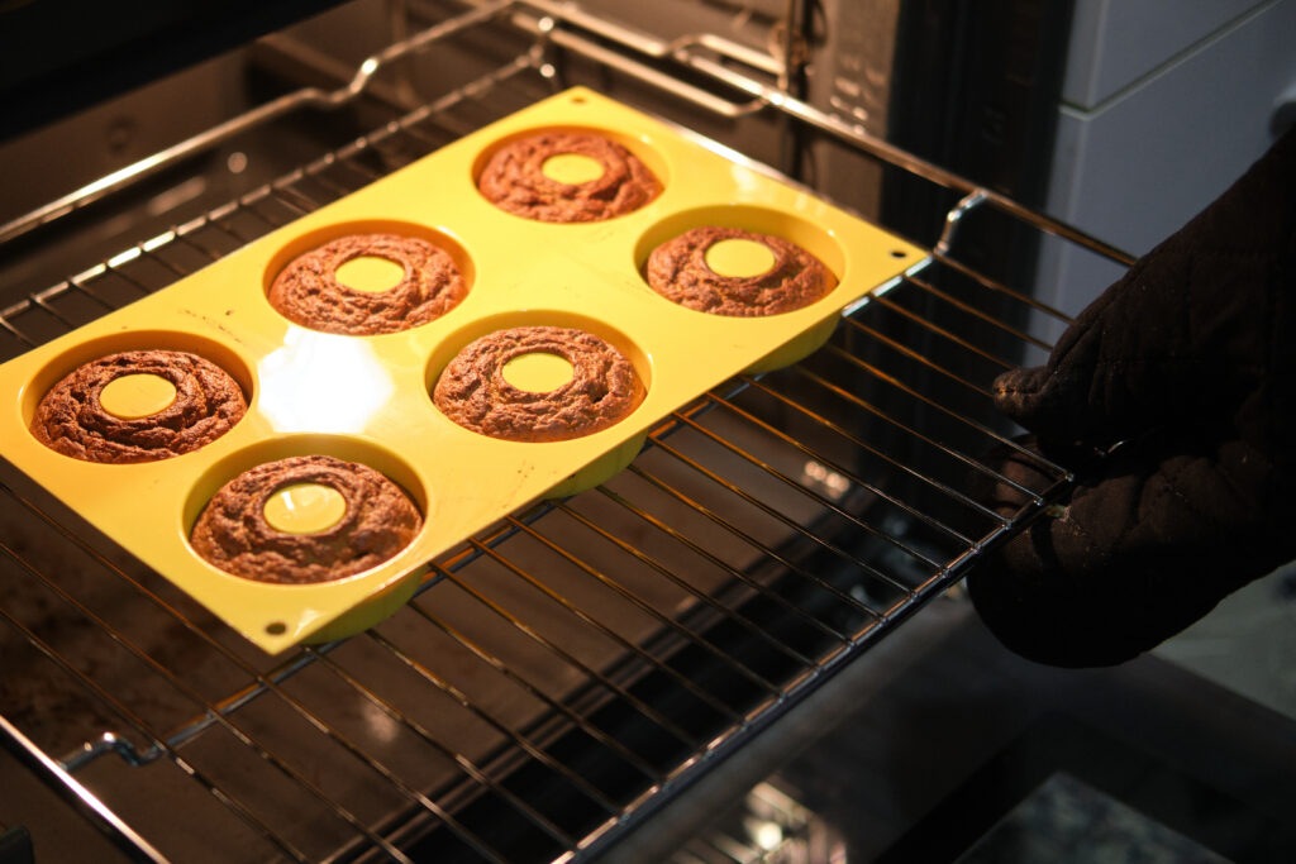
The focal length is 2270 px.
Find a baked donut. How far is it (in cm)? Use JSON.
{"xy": [306, 552], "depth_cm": 69.0}
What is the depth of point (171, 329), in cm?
75.4
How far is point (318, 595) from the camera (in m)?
0.67
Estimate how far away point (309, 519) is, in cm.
69.8
